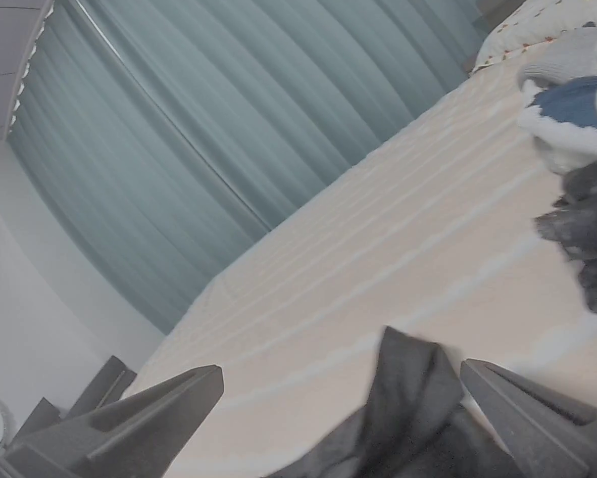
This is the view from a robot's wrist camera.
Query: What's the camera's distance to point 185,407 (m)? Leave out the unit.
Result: 0.069
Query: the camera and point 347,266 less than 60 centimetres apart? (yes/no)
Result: yes
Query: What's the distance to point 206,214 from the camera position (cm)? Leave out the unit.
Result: 160.7
